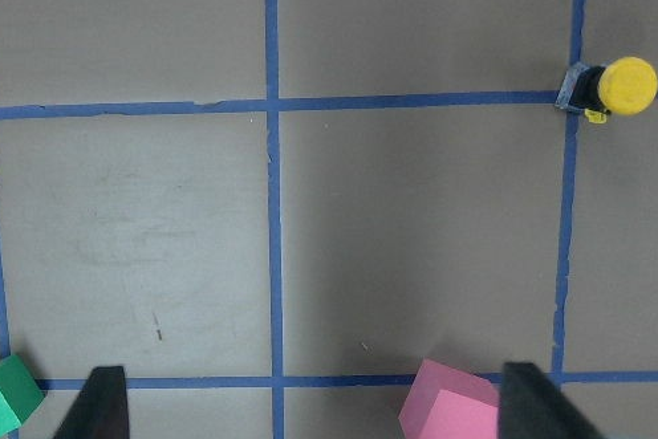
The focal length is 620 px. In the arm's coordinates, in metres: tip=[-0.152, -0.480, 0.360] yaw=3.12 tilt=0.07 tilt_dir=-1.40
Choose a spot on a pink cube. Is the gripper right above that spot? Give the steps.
Pink cube: at (447, 417)
Going straight down, the gripper lands at: (298, 213)
Error right in the image ≈ 0.111 m
Error up in the image ≈ -0.149 m
Image right, in the arm's axes = (cos(yaw), sin(yaw)) = (cos(3.12), sin(3.12)) = (-1.000, 0.022)
Image up, in the arm's axes = (-sin(yaw), cos(yaw)) = (-0.022, -1.000)
Move = error right × image right + error up × image up = 0.111 × (-1.000, 0.022) + (-0.149) × (-0.022, -1.000) = (-0.108, 0.151) m
Goal = tip + move = (-0.152, -0.480) + (-0.108, 0.151) = (-0.260, -0.329) m
Distance to move = √((-0.108)² + 0.151²) = 0.186 m
Lined up (within 0.02 m)? 0.186 ≥ 0.02, so no
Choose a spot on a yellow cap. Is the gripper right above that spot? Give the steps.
Yellow cap: at (630, 81)
Going straight down, the gripper lands at: (298, 213)
Error right in the image ≈ 0.221 m
Error up in the image ≈ 0.097 m
Image right, in the arm's axes = (cos(yaw), sin(yaw)) = (cos(3.12), sin(3.12)) = (-1.000, 0.022)
Image up, in the arm's axes = (-sin(yaw), cos(yaw)) = (-0.022, -1.000)
Move = error right × image right + error up × image up = 0.221 × (-1.000, 0.022) + 0.097 × (-0.022, -1.000) = (-0.223, -0.092) m
Goal = tip + move = (-0.152, -0.480) + (-0.223, -0.092) = (-0.375, -0.572) m
Distance to move = √((-0.223)² + (-0.092)²) = 0.241 m
Lined up (within 0.02 m)? 0.241 ≥ 0.02, so no
